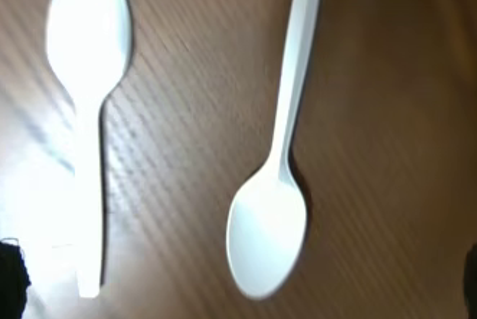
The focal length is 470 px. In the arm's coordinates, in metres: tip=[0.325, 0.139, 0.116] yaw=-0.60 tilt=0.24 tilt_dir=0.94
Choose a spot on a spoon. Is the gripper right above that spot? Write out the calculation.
Spoon: at (267, 221)
Going straight down, the gripper lands at: (235, 116)
Offset right in the picture ≈ 0.015 m
Offset up in the picture ≈ -0.053 m
Picture right, in the arm's axes = (cos(yaw), sin(yaw)) = (cos(-0.60), sin(-0.60)) = (0.825, -0.565)
Picture up, in the arm's axes = (-sin(yaw), cos(yaw)) = (0.565, 0.825)
Move = offset right × picture right + offset up × picture up = 0.015 × (0.825, -0.565) + (-0.053) × (0.565, 0.825) = (-0.018, -0.052) m
Goal = tip + move = (0.325, 0.139) + (-0.018, -0.052) = (0.307, 0.087) m
Distance to move = √((-0.018)² + (-0.052)²) = 0.055 m
Lined up (within 0.02 m)? 0.055 ≥ 0.02, so no
